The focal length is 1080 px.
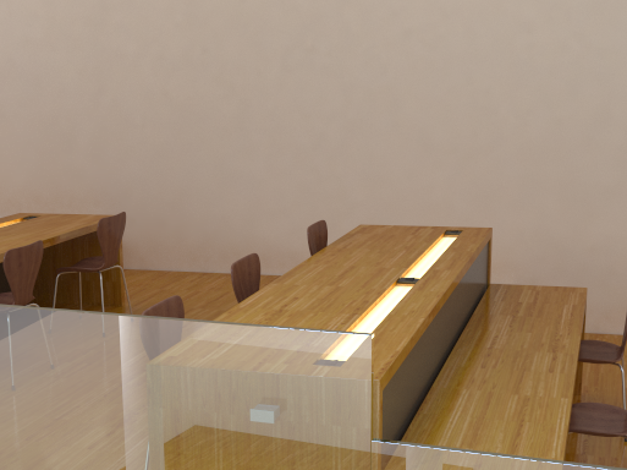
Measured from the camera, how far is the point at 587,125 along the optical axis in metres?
7.47

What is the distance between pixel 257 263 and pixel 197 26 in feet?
11.5

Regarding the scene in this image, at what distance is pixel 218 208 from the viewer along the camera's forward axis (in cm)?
822

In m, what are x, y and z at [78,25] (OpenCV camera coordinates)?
(-1.79, -1.60, 8.28)

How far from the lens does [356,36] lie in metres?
7.77

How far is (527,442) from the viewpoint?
3642 mm

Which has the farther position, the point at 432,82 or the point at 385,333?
the point at 432,82

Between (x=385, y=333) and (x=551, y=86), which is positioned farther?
(x=551, y=86)

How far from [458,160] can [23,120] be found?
3.41m

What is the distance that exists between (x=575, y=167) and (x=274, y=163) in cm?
209

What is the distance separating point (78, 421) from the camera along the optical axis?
351 cm

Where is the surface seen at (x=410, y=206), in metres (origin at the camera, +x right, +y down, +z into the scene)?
(0.68, -0.20, 7.84)

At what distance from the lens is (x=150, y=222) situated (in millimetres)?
8374

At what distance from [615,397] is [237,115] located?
135 inches

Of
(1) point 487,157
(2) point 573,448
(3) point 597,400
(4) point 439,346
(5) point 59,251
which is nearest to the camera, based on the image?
(4) point 439,346

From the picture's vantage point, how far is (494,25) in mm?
7525

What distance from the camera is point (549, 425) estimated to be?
3818 millimetres

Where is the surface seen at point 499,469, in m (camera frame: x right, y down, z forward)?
(0.52, 0.66, 3.06)

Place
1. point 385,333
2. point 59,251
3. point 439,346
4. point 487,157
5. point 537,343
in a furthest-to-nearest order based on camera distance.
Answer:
point 487,157
point 59,251
point 537,343
point 439,346
point 385,333

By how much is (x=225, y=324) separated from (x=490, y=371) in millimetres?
1595

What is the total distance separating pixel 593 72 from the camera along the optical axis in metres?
7.42

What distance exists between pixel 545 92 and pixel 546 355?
3.17 metres

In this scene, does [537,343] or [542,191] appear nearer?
[537,343]
